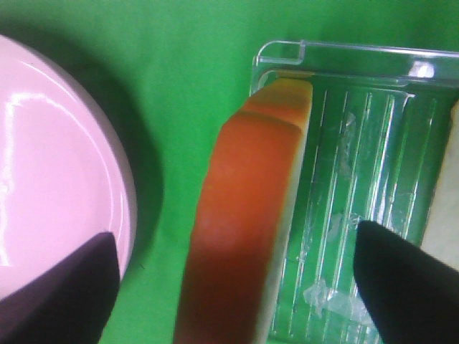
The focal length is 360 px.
the plate located at <67, 191> forward separation from the gripper tips along the gripper's pointing direction:
11.2 centimeters.
L/R offset from the fingertips to the plate located at <67, 191>:
10.2 centimeters left.
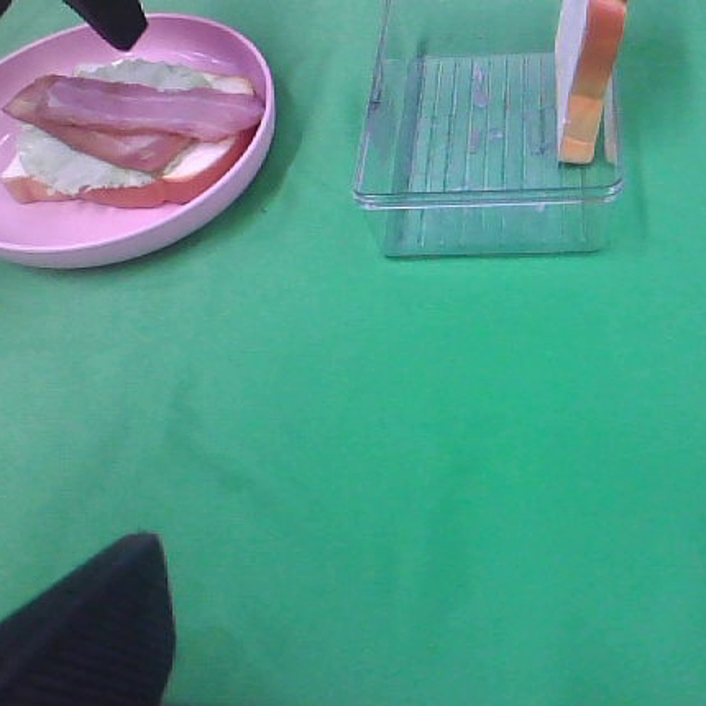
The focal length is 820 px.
the plate located at <76, 233> forward separation from the gripper tips along the gripper's pointing direction:
35.6 centimeters.
L/R offset from the fingertips to the plate located at <76, 233>:
20.1 centimeters left.
